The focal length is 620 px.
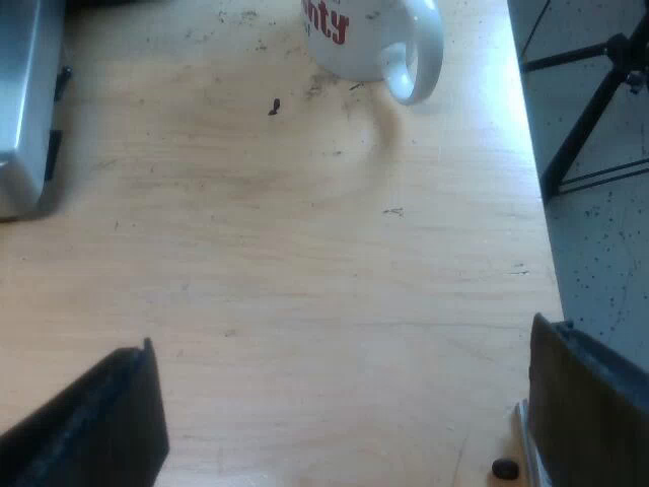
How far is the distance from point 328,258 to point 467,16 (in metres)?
0.21

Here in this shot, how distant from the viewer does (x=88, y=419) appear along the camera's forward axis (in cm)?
7.9

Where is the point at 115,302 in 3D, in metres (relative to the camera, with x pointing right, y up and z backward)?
(-0.124, -0.027, -0.352)

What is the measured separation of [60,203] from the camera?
0.38m

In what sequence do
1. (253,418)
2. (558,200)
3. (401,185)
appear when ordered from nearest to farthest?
(253,418) → (401,185) → (558,200)

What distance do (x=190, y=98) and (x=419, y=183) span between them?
6.27 inches

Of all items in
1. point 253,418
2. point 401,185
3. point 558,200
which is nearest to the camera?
point 253,418

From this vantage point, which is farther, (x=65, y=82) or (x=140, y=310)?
(x=65, y=82)

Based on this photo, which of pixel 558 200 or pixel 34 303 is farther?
pixel 558 200

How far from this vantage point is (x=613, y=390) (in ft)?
0.27

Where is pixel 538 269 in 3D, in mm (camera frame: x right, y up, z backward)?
(120, -9, -363)

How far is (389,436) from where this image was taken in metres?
0.33

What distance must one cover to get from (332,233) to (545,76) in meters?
1.17

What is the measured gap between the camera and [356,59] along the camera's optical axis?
392 mm

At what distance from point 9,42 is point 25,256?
123 millimetres

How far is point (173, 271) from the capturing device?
1.181ft

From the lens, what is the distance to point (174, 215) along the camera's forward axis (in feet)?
1.23

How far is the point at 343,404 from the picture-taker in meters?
0.33

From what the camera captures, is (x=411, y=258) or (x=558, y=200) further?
(x=558, y=200)

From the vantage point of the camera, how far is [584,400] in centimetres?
8.9

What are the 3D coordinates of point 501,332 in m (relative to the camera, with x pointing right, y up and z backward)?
(0.094, -0.044, -0.348)

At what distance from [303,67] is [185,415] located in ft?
0.78
